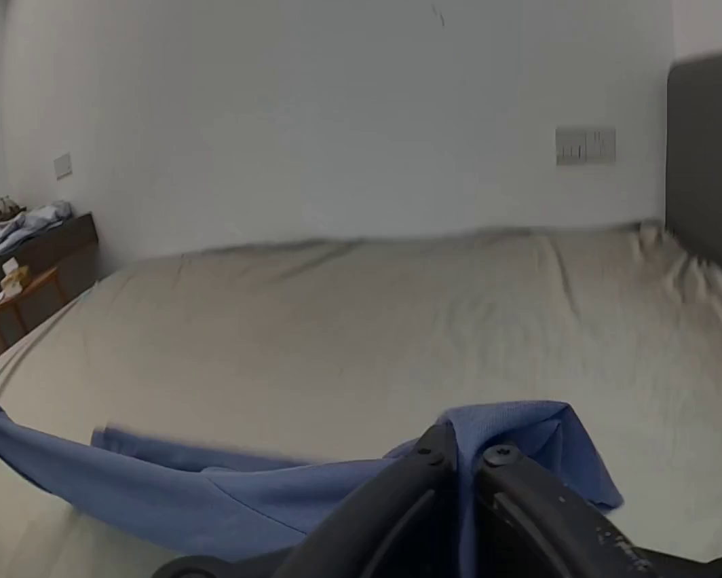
[INFO] point column 577, row 59 range from camera (centimeters): 78.0
[INFO] point column 411, row 358 depth from viewpoint (centimeters): 58.7
[INFO] range to point column 586, row 176 (centimeters): 90.7
[INFO] Euclidean distance point column 161, row 251 to point column 336, row 209 (centimeters): 81.7
[INFO] depth at point column 161, row 251 (centimeters): 147.7
[INFO] farther from viewpoint point column 292, row 310 vs point column 336, row 209: point column 336, row 209
[INFO] range to point column 310, row 238 (centimeters): 124.4
